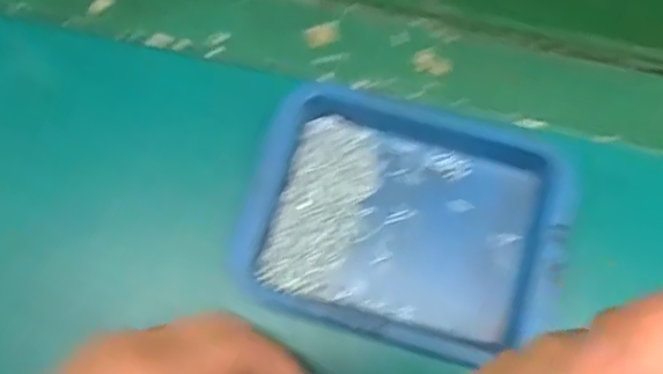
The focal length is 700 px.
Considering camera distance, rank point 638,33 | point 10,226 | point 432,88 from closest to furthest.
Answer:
1. point 432,88
2. point 638,33
3. point 10,226

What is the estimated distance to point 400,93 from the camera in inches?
15.20

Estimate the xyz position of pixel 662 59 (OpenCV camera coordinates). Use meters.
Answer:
(0.194, -0.075, 0.409)

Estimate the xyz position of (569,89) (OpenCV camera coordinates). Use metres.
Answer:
(0.135, -0.055, 0.395)

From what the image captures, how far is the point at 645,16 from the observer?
1.439 ft

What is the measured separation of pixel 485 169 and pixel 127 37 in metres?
0.212

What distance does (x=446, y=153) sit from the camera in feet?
1.231

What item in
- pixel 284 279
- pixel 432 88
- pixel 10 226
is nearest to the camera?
pixel 284 279

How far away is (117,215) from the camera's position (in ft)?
2.416

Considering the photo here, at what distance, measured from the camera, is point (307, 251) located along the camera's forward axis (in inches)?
14.06

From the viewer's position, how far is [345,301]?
1.173 ft

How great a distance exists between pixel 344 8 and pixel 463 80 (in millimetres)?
80

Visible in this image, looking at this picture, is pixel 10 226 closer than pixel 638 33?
No

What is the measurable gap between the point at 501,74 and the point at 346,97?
0.296 ft

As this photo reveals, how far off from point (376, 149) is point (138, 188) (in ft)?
1.396

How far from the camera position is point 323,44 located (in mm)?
392

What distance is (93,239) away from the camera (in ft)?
2.422

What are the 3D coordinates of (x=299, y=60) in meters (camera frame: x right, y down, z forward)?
(-0.018, -0.069, 0.385)

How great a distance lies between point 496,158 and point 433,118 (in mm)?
40

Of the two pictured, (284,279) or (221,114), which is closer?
(284,279)

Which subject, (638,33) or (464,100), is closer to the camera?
(464,100)

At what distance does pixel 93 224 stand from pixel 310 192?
17.23 inches

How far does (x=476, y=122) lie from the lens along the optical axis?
0.382 m
